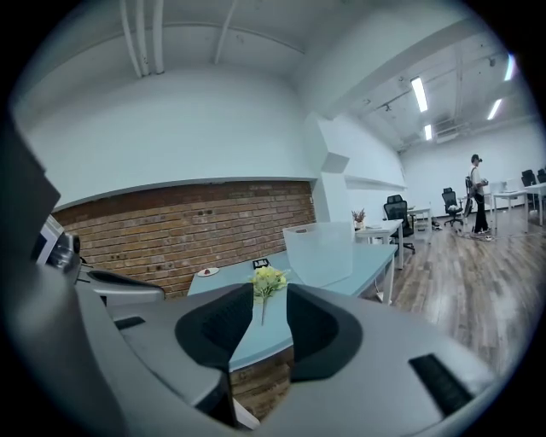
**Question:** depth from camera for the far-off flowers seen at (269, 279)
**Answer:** approximately 18.3 in

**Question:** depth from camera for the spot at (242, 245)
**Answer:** approximately 39.4 in

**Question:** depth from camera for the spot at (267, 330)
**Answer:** approximately 11.2 in

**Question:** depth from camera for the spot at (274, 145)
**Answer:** approximately 42.5 in

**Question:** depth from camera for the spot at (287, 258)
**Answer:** approximately 36.1 in

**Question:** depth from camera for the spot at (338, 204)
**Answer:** approximately 50.1 in

